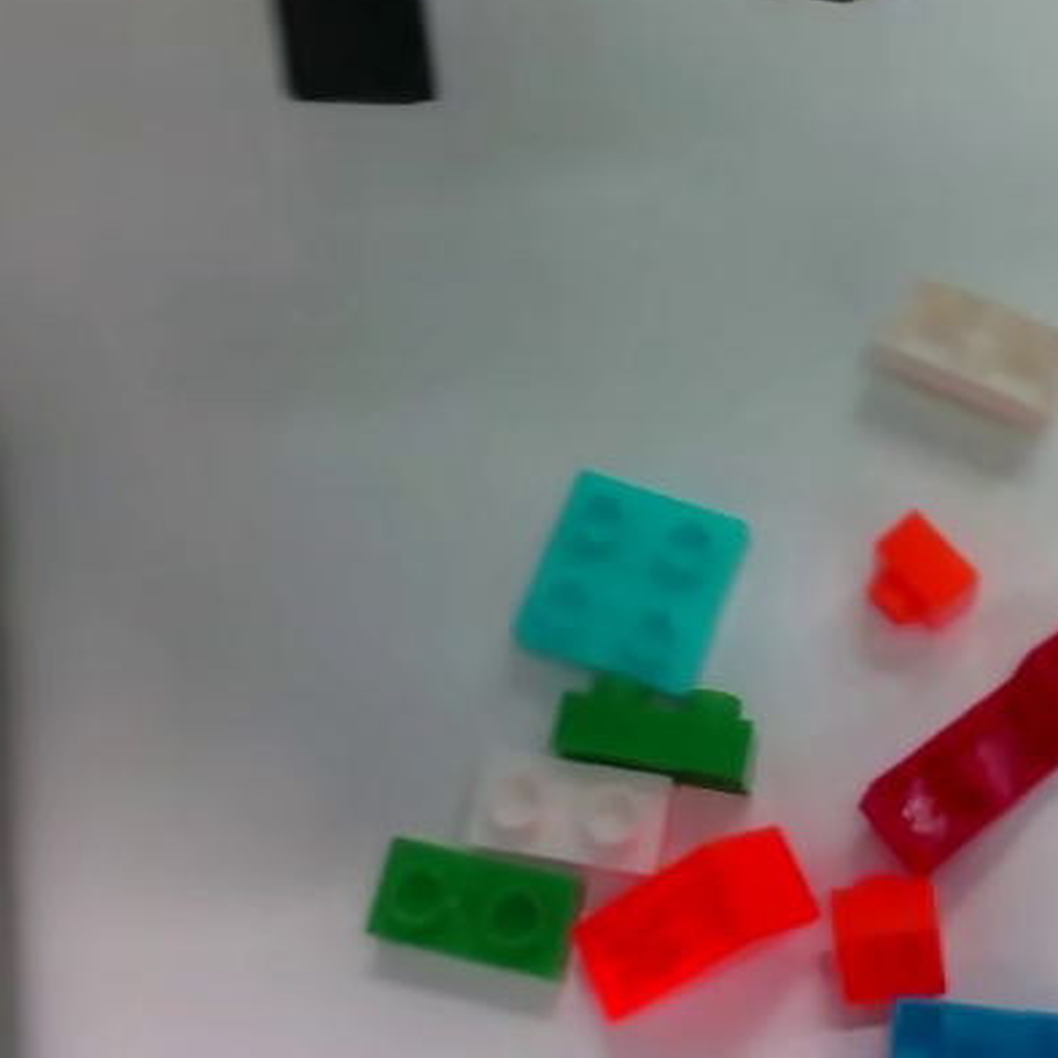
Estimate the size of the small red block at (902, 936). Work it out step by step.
True size ≈ 1.5 cm
Endpoints: (835, 946), (939, 931)
Apparent size = √((939 - 835)² + (946 - 931)²) = 105 px
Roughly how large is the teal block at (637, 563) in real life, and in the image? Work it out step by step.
True size ≈ 3.1 cm
Endpoints: (602, 669), (661, 493)
Apparent size = √((661 - 602)² + (669 - 493)²) = 186 px
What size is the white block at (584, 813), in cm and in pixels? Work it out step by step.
True size ≈ 3.0 cm
Endpoints: (478, 795), (664, 828)
Apparent size = √((664 - 478)² + (828 - 795)²) = 189 px
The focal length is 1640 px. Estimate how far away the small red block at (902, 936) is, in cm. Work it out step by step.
Depth = focal length · true size / apparent size = 1640 · 1.5 / 105 = 23.4 cm
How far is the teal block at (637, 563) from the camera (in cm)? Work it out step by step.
Depth = focal length · true size / apparent size = 1640 · 3.1 / 186 = 27.3 cm
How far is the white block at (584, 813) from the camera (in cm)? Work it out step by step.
Depth = focal length · true size / apparent size = 1640 · 3.0 / 189 = 26.0 cm
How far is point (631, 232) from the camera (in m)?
0.300
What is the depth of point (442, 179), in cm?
30.8
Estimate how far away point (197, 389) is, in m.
0.298
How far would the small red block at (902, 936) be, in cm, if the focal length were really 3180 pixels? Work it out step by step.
Depth = focal length · true size / apparent size = 3180 · 1.5 / 105 = 45.4 cm
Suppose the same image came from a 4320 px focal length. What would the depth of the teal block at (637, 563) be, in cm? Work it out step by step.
Depth = focal length · true size / apparent size = 4320 · 3.1 / 186 = 72.0 cm
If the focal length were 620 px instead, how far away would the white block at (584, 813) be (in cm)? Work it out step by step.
Depth = focal length · true size / apparent size = 620 · 3.0 / 189 = 9.8 cm
